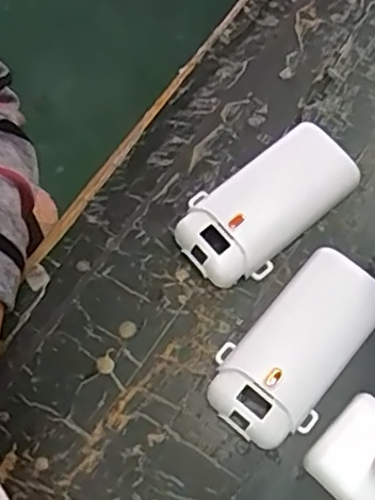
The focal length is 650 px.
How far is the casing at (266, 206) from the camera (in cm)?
31.7
